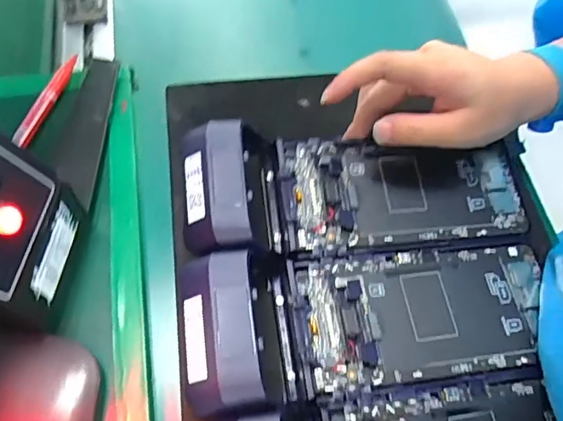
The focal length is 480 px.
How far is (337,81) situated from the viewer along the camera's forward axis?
0.273 meters

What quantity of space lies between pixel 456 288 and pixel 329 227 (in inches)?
3.36

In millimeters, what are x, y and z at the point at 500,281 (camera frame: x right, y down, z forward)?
(135, 44, 297)

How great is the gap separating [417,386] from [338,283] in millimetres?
70

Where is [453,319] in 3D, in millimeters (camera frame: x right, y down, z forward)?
(101, 64, 284)

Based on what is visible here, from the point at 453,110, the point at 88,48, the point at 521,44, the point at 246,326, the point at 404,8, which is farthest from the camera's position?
the point at 521,44

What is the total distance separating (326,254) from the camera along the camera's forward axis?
29.6cm

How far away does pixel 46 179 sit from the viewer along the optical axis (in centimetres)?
24.2

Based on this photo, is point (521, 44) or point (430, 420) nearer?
point (430, 420)

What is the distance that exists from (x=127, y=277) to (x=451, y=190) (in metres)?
0.217

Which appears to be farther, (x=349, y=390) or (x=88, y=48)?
(x=88, y=48)

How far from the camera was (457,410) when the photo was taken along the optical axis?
26.1cm

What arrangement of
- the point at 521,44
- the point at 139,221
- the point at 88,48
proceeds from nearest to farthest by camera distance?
the point at 139,221 < the point at 88,48 < the point at 521,44

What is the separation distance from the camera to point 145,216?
32.0 cm

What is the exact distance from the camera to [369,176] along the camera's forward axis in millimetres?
322

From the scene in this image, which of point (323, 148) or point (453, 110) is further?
point (323, 148)

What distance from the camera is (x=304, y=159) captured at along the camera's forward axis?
0.321m

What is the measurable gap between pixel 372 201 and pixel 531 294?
11.1cm

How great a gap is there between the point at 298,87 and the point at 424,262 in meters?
0.167

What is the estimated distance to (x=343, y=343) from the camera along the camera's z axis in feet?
0.888

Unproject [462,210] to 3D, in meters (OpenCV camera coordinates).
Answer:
(0.119, 0.000, 0.317)

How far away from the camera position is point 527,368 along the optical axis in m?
0.274

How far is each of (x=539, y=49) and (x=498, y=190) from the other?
0.096 m
